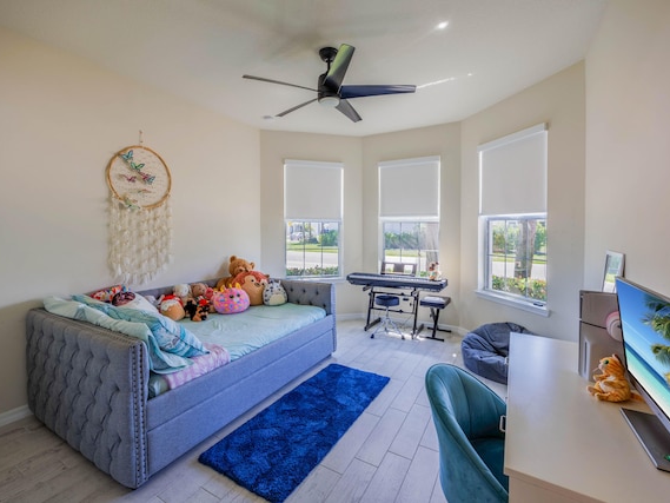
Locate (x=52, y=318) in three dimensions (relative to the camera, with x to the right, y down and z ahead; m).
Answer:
(-1.96, 0.46, 2.07)

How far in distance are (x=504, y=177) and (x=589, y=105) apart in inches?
43.9

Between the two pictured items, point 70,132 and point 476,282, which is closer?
point 70,132

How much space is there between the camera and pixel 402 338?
410cm

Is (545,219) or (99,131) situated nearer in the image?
(99,131)

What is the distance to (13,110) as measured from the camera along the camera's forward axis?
2.22m

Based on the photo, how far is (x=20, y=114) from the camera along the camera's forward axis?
225 centimetres

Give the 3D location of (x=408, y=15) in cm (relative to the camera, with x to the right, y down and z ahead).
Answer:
(50, -161, 212)

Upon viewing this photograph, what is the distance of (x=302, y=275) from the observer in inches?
186

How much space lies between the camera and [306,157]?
4.62 m

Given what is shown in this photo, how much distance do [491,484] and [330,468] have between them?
1.18 m

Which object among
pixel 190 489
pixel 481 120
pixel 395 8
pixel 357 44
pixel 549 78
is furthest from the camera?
pixel 481 120

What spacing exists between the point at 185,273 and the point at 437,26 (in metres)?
3.33

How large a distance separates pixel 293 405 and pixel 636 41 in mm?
3065

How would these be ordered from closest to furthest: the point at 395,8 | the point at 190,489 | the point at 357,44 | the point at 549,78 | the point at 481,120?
the point at 190,489 → the point at 395,8 → the point at 357,44 → the point at 549,78 → the point at 481,120

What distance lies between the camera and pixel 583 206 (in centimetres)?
284

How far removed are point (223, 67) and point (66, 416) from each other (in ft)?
9.65

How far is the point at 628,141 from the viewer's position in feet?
5.30

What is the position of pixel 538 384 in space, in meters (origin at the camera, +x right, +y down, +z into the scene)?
(0.91, 0.60, 1.41)

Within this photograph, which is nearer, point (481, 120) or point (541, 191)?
point (541, 191)

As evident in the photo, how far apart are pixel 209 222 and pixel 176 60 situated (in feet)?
5.61

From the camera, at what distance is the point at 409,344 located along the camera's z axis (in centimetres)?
390

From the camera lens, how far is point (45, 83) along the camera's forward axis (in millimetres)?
2366
